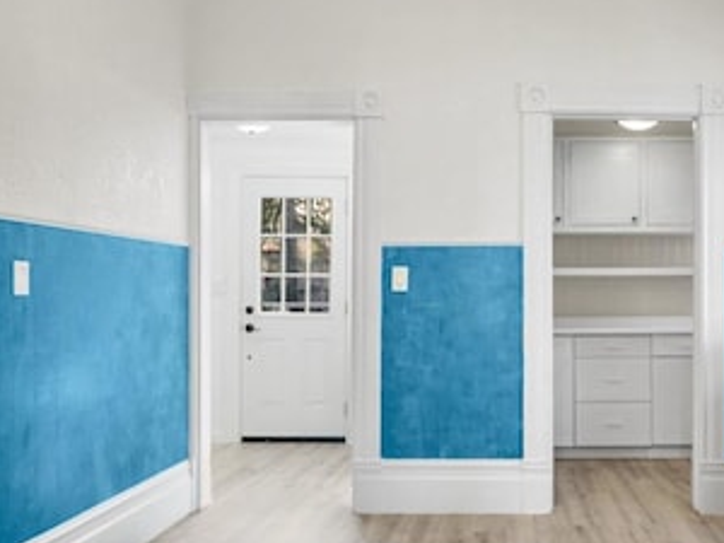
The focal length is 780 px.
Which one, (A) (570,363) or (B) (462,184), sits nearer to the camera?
(B) (462,184)

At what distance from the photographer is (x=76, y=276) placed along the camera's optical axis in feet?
10.4

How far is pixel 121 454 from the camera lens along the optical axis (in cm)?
352

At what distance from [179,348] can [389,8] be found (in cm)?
199

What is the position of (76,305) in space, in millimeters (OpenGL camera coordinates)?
(-1024, -129, -3167)

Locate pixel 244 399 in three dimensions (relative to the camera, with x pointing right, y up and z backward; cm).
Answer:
(-82, -96, -609)

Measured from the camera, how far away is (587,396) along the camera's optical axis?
16.7 ft

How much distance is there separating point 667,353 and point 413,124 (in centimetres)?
243

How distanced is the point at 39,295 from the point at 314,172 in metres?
3.32

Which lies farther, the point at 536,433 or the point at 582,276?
the point at 582,276

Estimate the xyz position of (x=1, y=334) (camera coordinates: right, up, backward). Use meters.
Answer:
(-1.10, -0.20, -2.73)

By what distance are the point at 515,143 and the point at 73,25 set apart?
76.3 inches

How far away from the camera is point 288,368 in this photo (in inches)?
237

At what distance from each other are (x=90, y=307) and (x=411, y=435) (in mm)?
1573

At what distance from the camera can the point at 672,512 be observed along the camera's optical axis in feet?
12.1

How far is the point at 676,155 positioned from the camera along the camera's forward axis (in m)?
5.31

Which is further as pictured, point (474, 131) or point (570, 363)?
point (570, 363)

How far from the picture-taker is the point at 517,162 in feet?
12.6

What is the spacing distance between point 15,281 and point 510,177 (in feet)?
7.13

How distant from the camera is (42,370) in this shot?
2.95 meters

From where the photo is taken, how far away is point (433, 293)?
12.9 ft
